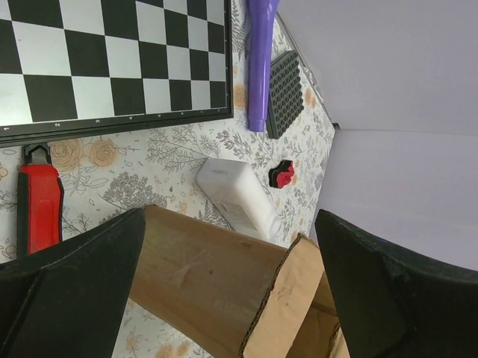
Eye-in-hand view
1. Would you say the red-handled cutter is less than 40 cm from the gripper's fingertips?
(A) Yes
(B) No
A
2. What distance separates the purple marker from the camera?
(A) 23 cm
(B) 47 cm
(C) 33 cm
B
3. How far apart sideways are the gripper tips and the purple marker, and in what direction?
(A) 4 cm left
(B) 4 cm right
B
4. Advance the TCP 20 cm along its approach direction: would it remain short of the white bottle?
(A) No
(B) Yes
A
